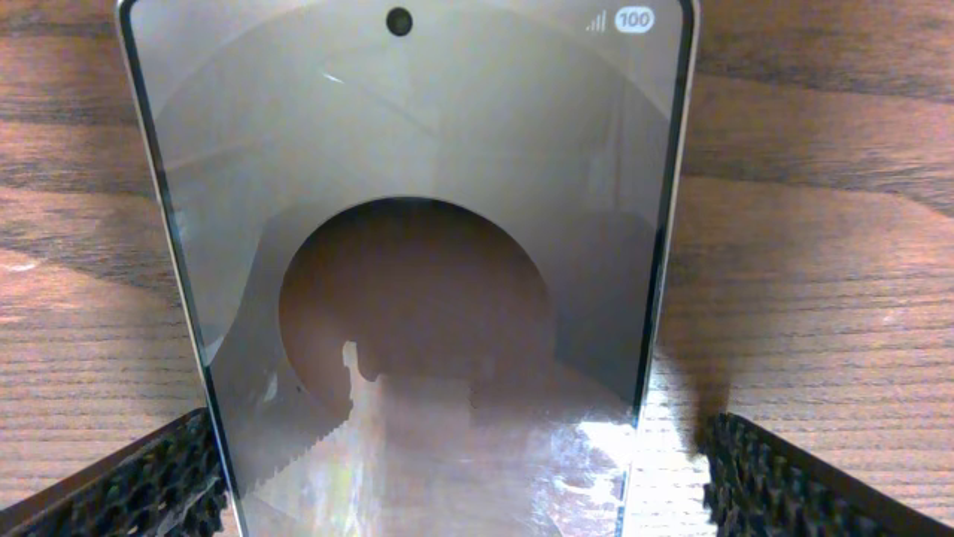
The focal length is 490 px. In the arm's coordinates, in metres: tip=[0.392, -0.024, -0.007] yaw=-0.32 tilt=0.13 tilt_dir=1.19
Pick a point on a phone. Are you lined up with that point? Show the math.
Phone: at (415, 149)
Spot straight below the gripper: (475, 440)
Offset right in the picture ≈ -0.008 m
Offset up in the picture ≈ 0.056 m
Picture right, in the arm's axes = (cos(yaw), sin(yaw)) = (cos(-0.32), sin(-0.32)) = (0.949, -0.315)
Picture up, in the arm's axes = (-sin(yaw), cos(yaw)) = (0.315, 0.949)
Move = offset right * picture right + offset up * picture up = -0.008 * (0.949, -0.315) + 0.056 * (0.315, 0.949) = (0.010, 0.056) m
Goal = tip + move = (0.392, -0.024) + (0.010, 0.056) = (0.402, 0.032) m
Distance to move = sqrt(0.010^2 + 0.056^2) = 0.057 m
Lined up (within 0.02 m)? 0.057 >= 0.02, so no
